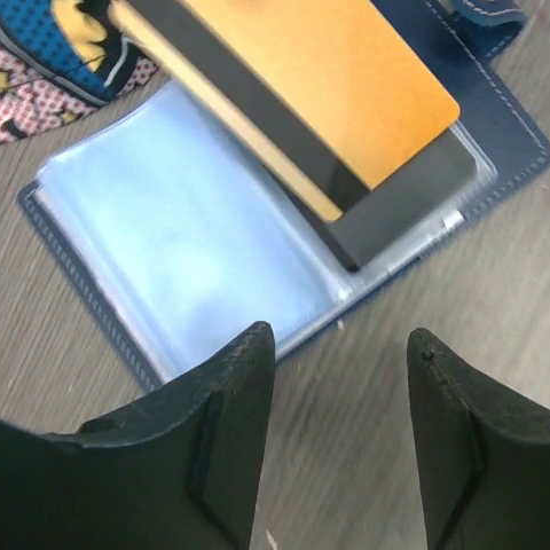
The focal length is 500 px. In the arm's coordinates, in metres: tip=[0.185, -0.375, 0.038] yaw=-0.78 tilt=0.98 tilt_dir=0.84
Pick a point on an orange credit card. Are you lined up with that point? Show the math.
Orange credit card: pixel (305, 71)
Where the gripper would land if it went straight down: (344, 336)
Error right in the image: about -0.006 m
Error up in the image: about 0.070 m
Image right, in the arm's axes = (cos(yaw), sin(yaw)) = (cos(-0.78), sin(-0.78)) = (0.711, -0.703)
Image up, in the arm's axes = (-sin(yaw), cos(yaw)) = (0.703, 0.711)
Move = error right * image right + error up * image up = -0.006 * (0.711, -0.703) + 0.070 * (0.703, 0.711) = (0.045, 0.054) m
Goal = tip + move = (0.185, -0.375) + (0.045, 0.054) = (0.230, -0.321) m
Distance to move = sqrt(0.045^2 + 0.054^2) = 0.070 m
Lined up (within 0.02 m)? 0.070 >= 0.02, so no
